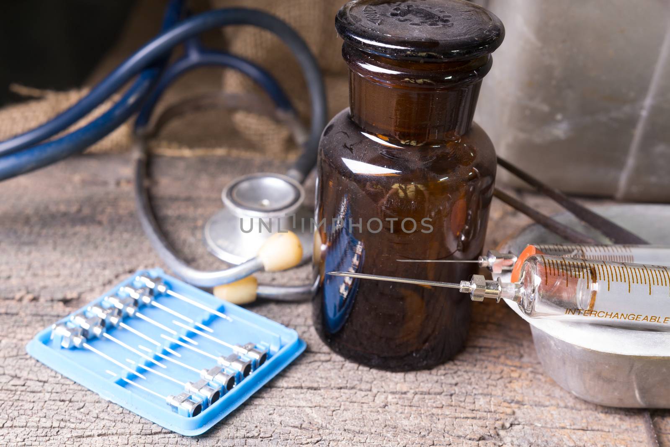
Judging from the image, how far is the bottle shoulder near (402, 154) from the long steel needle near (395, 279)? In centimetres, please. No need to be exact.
About 4 cm.
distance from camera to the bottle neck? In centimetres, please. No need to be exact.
About 29 cm.
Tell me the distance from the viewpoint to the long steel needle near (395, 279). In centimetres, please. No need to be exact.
About 31 cm.
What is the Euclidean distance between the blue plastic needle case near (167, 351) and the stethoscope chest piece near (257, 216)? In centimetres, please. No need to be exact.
About 7 cm.
